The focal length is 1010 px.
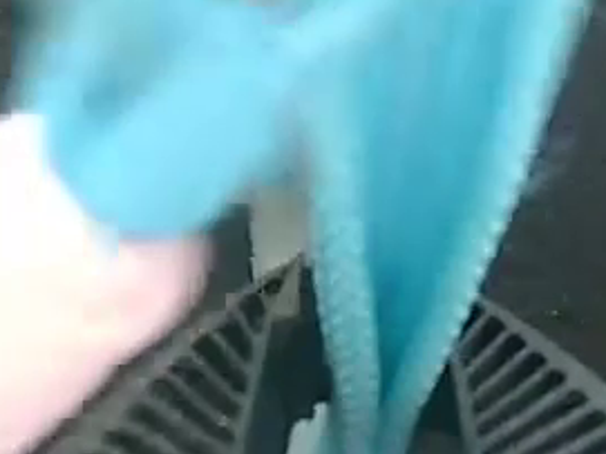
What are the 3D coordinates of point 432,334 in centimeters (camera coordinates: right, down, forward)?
(1.4, 1.2, 11.3)

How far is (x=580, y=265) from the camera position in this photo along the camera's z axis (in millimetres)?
256

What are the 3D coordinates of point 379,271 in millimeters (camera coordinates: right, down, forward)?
(9, 5, 116)

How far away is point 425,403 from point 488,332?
0.011 meters

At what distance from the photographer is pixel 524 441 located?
98 millimetres

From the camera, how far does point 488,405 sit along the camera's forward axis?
0.103 metres

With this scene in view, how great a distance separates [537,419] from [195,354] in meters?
0.036

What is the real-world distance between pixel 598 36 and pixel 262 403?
0.234 meters

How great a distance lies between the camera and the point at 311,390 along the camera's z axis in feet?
0.400

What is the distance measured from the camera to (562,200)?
0.879 feet

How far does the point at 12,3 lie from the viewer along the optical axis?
0.996 feet

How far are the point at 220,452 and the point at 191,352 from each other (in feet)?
0.048

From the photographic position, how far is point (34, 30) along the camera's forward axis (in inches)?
11.70

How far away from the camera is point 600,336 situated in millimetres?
244

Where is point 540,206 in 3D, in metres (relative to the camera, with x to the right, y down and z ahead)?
(0.063, -0.005, 0.266)

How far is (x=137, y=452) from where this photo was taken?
10.0 centimetres
